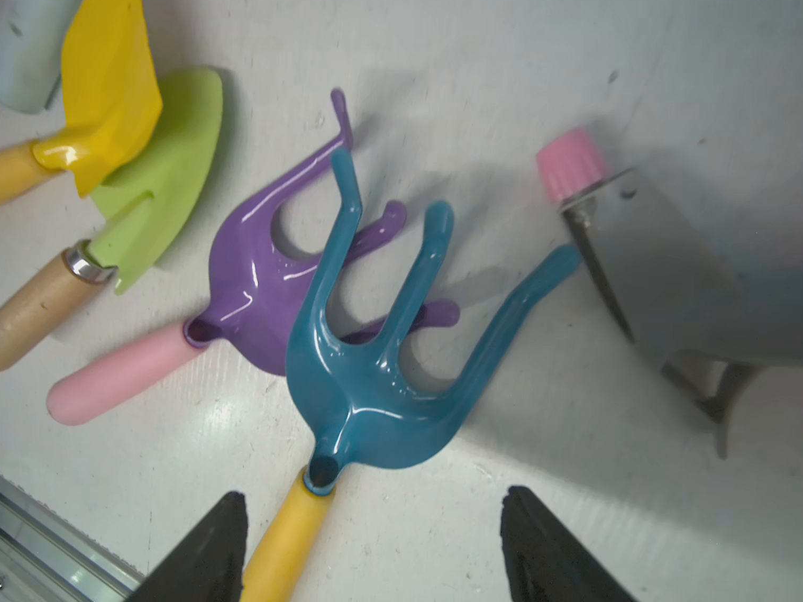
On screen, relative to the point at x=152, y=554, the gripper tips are higher.
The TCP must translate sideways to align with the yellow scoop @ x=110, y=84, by 10.6 centimeters left.
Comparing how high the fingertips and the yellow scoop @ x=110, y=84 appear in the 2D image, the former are lower.
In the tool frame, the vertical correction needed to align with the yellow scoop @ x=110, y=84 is 9.7 centimeters up.
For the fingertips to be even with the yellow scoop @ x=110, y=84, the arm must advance 10.5 centimeters.
